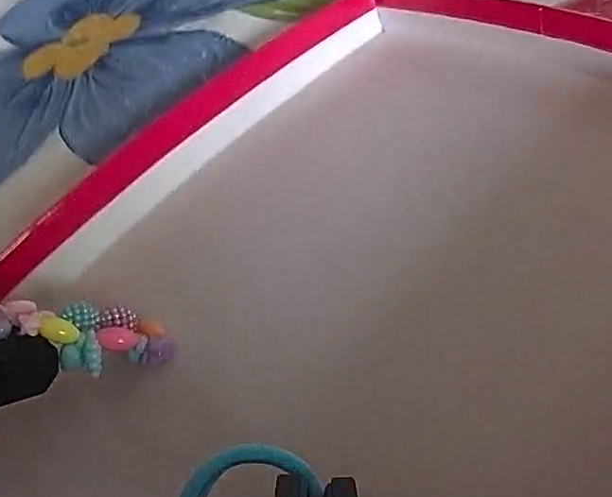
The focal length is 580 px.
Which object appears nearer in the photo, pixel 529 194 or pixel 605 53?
pixel 529 194

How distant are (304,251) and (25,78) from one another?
26.2 centimetres

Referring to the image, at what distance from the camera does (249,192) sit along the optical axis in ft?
0.744

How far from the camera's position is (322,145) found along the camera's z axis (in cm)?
23.6

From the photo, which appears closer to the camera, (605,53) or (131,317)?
(131,317)

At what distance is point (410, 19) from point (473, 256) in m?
0.162

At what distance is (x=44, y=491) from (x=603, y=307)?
175 millimetres

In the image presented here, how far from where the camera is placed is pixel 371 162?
8.68 inches

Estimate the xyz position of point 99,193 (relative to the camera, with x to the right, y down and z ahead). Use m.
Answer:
(-0.082, -0.024, 0.223)

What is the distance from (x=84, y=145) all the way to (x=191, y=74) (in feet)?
0.213

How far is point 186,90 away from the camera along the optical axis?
28.1 centimetres

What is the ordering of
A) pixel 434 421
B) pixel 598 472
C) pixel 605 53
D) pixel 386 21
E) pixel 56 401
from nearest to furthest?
pixel 598 472 < pixel 434 421 < pixel 56 401 < pixel 605 53 < pixel 386 21

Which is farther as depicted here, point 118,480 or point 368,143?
point 368,143

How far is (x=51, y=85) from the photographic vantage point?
0.325m

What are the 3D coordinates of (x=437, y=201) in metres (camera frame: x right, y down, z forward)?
(0.045, -0.017, 0.196)

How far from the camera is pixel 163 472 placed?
15.1 centimetres

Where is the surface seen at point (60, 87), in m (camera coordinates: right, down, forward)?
(-0.145, -0.101, 0.319)

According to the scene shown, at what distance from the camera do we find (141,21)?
1.133ft

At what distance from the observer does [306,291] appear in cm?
18.4

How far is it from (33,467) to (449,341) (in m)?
0.134

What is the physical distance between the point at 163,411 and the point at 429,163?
0.418ft

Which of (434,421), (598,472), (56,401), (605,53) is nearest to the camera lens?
(598,472)

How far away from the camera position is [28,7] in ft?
1.371
